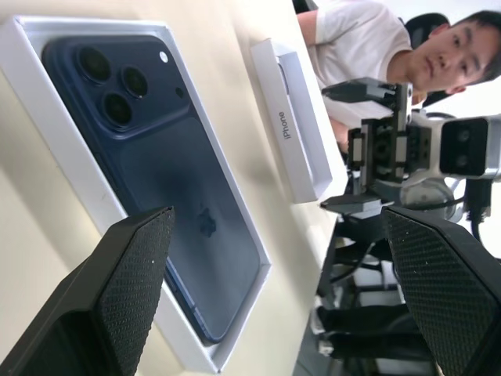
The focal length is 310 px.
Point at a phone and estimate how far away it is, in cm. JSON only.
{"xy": [119, 84], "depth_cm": 13.9}
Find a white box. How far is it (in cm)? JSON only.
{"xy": [25, 35], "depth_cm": 10.8}
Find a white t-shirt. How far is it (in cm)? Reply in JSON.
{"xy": [361, 34], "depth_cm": 86.8}
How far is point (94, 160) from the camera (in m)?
0.119
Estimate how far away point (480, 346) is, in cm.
6.1
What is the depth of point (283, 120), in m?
0.338
